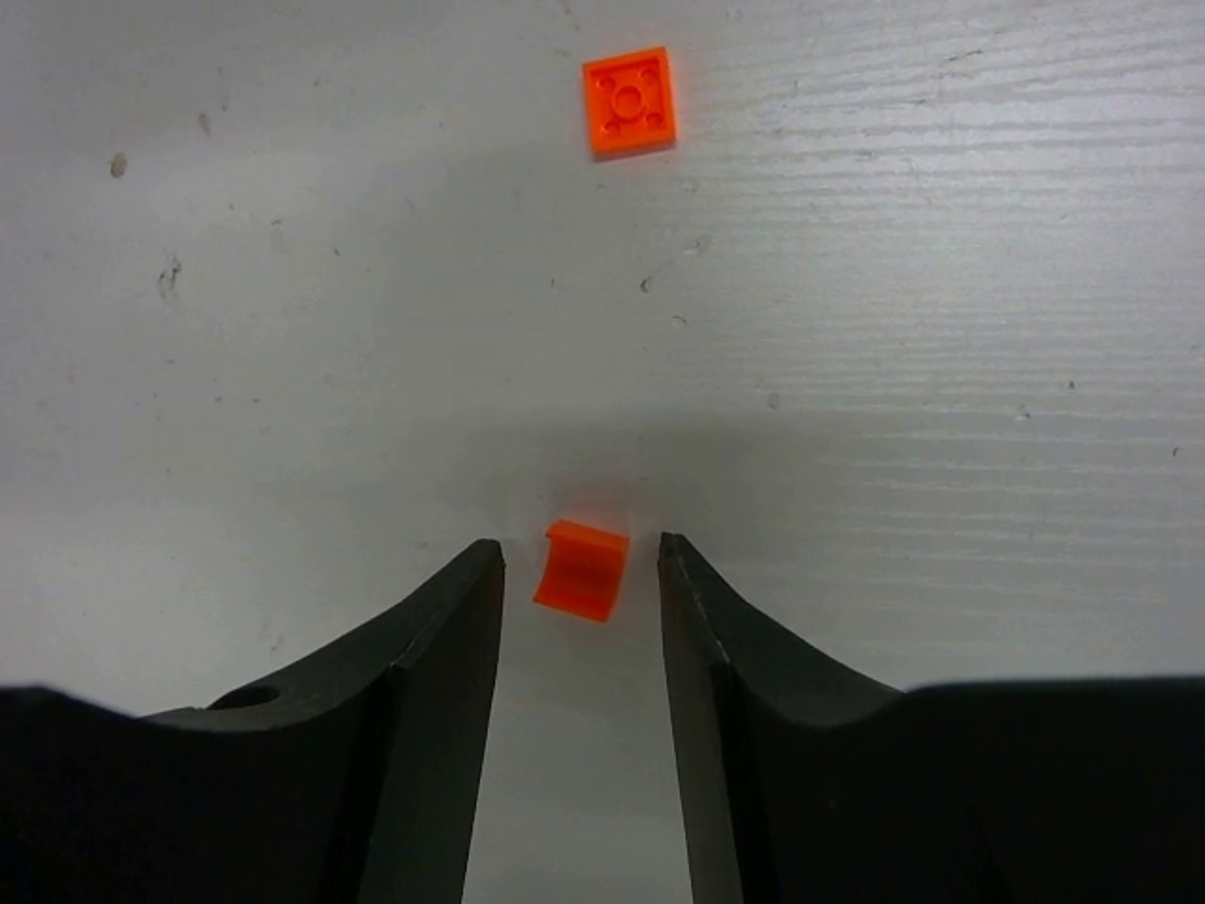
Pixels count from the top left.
(1) What are the camera-frame x, y, z coordinates of the orange square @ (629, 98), in centimetres? The axes are x right, y up, z forward.
Solution: (0.4, 6.7, 13.8)
